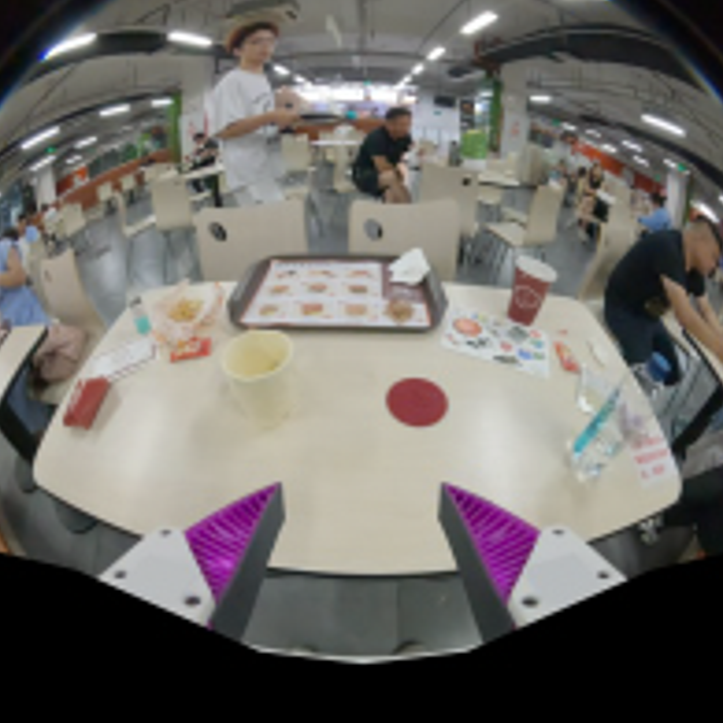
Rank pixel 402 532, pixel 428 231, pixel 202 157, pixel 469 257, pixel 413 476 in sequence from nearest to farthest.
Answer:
pixel 402 532 → pixel 413 476 → pixel 428 231 → pixel 469 257 → pixel 202 157

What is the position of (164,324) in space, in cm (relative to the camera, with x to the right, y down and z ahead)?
(-36.0, -7.0, 51.3)

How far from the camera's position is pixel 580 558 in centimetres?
6.6

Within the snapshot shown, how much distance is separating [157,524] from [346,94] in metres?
7.57

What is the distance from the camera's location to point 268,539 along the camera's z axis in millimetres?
111

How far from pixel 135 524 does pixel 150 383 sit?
256mm

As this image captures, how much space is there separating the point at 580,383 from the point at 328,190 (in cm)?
489.1

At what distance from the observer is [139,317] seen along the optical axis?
0.54m

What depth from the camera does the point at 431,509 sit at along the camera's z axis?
34.4cm

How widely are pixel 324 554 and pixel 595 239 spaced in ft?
16.91

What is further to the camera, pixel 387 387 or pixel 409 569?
pixel 387 387

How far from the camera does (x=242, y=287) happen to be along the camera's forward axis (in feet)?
2.10

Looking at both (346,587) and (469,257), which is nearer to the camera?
(346,587)

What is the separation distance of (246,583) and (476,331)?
586 millimetres

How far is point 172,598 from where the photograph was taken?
54 millimetres

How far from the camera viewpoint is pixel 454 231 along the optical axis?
906 mm

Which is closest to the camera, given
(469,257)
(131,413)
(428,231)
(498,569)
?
(498,569)

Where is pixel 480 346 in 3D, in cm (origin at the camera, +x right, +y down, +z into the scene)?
(21.3, -2.8, 55.7)

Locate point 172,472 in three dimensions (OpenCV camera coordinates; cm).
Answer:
(-25.2, 14.6, 35.8)

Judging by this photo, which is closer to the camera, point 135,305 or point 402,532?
point 402,532

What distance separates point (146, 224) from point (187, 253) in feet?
2.23

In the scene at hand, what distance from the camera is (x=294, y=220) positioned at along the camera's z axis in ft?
2.85

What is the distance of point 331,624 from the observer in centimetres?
81.8
